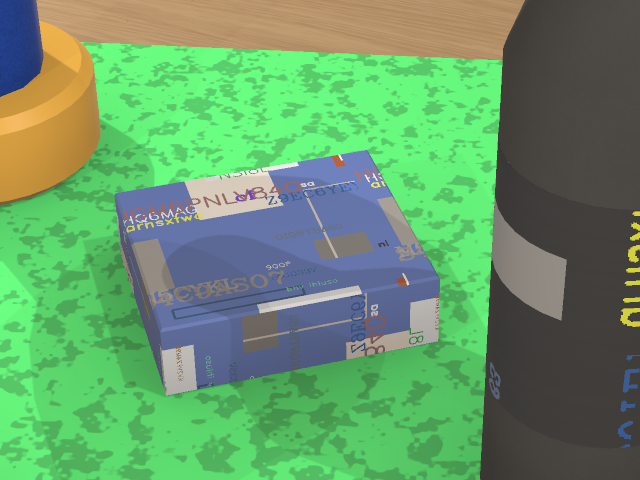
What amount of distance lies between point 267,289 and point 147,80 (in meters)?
0.18

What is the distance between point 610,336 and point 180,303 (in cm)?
14.7

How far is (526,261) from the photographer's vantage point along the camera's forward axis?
414mm

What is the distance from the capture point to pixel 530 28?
389 mm

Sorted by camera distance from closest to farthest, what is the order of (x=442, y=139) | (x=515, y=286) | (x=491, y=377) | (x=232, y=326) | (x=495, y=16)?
(x=515, y=286) < (x=491, y=377) < (x=232, y=326) < (x=442, y=139) < (x=495, y=16)

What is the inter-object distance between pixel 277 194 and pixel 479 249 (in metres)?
0.07

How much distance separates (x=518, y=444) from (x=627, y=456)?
1.15 inches

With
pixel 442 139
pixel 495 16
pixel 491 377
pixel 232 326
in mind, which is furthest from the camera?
pixel 495 16

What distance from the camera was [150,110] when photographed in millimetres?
646

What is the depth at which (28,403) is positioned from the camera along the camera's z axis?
513 millimetres

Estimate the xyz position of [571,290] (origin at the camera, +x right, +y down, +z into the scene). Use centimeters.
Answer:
(6.1, 1.2, 40.9)

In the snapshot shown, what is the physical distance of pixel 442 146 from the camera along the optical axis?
2.044ft

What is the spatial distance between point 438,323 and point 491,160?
0.349ft

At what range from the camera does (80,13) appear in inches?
27.97

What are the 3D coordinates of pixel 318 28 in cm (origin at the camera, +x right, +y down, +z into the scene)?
(-0.1, -8.7, 69.7)

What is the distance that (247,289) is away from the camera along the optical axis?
0.51 meters

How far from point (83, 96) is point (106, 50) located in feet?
0.29

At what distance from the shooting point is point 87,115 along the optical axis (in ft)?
1.98

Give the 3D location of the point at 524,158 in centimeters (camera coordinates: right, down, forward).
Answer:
(4.8, -1.9, 40.0)

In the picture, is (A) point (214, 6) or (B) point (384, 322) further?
(A) point (214, 6)

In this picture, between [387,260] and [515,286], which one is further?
[387,260]

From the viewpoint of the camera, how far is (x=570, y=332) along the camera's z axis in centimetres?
41.6
